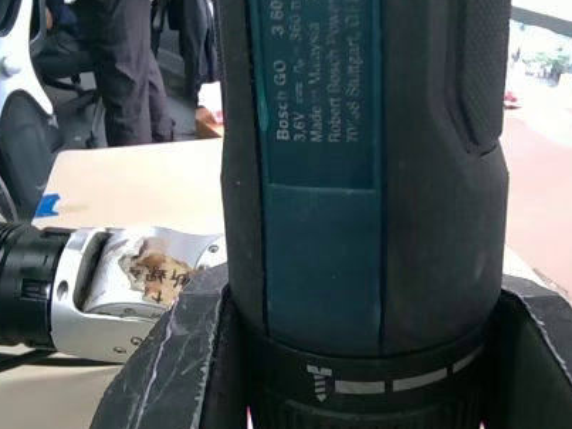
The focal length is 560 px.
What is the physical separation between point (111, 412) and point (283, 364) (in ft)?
0.071

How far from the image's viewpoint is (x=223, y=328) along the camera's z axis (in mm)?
72

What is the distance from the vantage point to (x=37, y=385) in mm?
327

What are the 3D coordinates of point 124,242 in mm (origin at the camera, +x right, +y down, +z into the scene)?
(-72, 12, 257)

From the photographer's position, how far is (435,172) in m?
0.062

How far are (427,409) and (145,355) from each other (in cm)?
3.7

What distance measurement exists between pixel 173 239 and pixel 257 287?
197 mm

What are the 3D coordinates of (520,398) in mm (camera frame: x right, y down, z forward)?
(31, 24, 72)

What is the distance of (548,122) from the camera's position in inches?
27.39

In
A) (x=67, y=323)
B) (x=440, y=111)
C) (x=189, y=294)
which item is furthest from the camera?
(x=67, y=323)

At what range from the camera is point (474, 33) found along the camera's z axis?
60mm

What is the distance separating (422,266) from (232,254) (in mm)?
25

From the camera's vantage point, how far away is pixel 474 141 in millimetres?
63

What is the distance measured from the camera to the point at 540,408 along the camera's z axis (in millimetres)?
65

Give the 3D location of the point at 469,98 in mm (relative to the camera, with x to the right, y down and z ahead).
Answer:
(21, -13, 61)

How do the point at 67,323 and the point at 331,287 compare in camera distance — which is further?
the point at 67,323

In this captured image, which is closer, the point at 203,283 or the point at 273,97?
the point at 273,97

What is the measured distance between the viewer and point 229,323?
0.075 meters

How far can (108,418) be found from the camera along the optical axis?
0.203ft

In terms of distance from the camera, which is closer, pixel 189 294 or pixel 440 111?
pixel 440 111

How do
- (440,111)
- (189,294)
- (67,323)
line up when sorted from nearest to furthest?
1. (440,111)
2. (189,294)
3. (67,323)

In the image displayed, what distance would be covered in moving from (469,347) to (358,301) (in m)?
0.019
